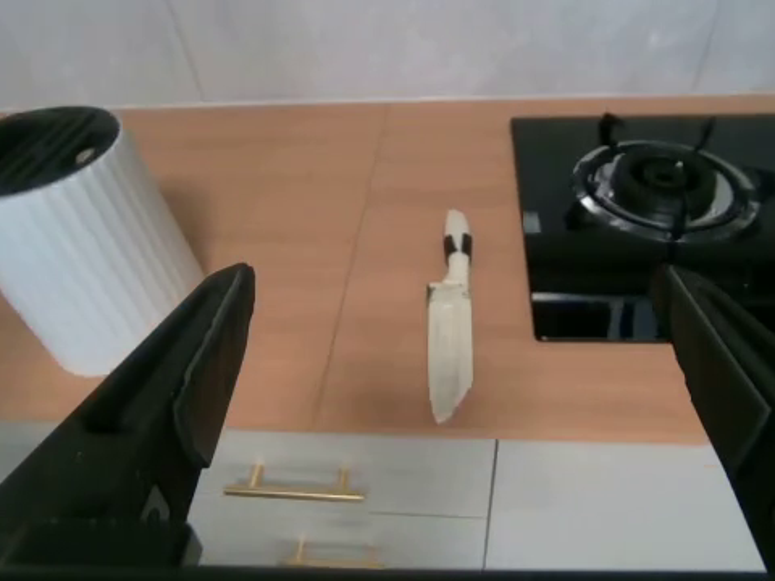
* **breadth of the knife:** 1.6 inches
* **3D dist the holder to the knife:** 12.3 inches
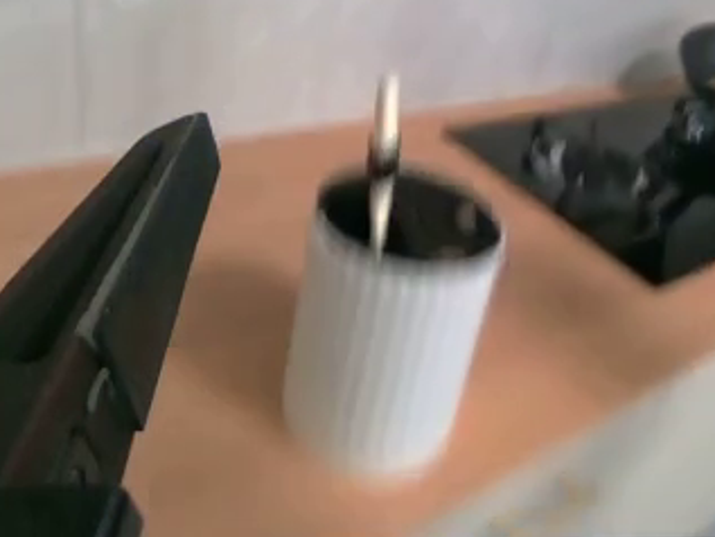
* **breadth of the holder:** 5.1 inches
